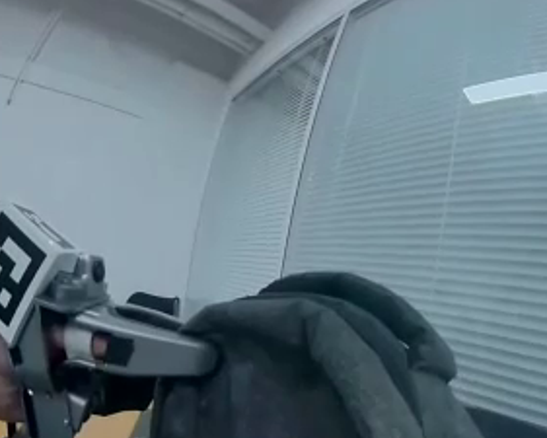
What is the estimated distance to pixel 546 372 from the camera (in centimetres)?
26.0

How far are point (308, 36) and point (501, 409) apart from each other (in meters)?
1.578

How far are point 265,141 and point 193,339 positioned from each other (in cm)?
123.9

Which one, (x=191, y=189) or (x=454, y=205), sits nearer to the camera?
(x=454, y=205)

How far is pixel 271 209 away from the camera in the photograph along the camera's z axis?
1.126m

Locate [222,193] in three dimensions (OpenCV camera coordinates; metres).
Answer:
(-0.262, -0.132, 1.673)

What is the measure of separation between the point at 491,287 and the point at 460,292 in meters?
0.062

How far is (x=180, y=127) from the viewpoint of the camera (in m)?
2.133

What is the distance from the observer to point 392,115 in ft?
2.435

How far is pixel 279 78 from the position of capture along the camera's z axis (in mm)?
1521

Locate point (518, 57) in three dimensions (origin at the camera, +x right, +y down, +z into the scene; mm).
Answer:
(459, -388, 471)

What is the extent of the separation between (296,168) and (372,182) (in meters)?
0.351

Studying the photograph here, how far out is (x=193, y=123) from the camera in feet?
7.125

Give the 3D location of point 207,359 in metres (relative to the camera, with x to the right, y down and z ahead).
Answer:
(-0.051, 0.091, 0.199)

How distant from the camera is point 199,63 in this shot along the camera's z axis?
2.253 m

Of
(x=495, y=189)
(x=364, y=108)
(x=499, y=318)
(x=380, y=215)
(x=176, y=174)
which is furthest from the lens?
(x=176, y=174)

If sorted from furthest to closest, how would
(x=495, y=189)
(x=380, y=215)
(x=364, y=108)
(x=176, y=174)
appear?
(x=176, y=174) > (x=364, y=108) > (x=380, y=215) > (x=495, y=189)

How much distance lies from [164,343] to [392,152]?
0.665 metres

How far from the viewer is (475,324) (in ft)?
1.282

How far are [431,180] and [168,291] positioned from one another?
5.754 feet

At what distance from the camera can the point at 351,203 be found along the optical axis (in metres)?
0.771

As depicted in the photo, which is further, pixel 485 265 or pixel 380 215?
pixel 380 215

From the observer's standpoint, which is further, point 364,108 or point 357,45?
point 357,45
